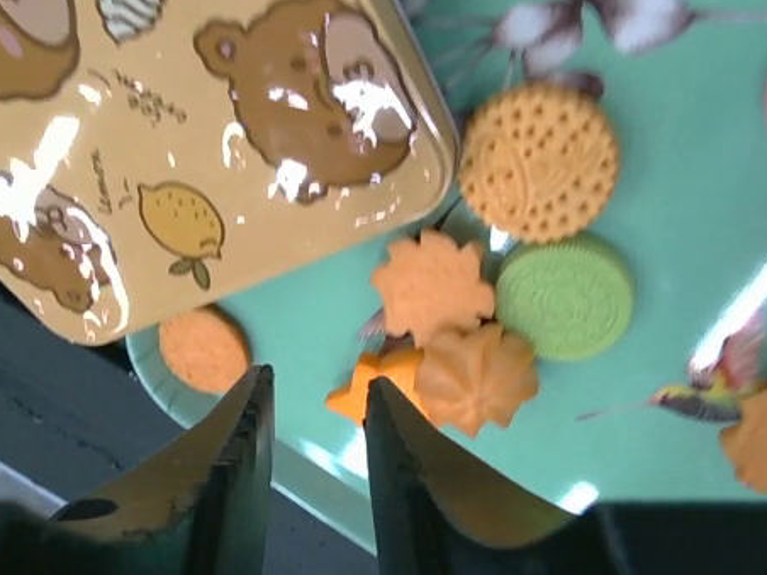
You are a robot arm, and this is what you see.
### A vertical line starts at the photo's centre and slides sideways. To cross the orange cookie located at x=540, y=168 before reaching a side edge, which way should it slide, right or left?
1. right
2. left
1. right

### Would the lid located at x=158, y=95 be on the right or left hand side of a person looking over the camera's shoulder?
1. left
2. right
1. left

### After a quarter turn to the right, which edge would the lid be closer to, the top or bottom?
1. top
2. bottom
1. top

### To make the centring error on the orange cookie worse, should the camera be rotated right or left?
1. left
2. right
1. left

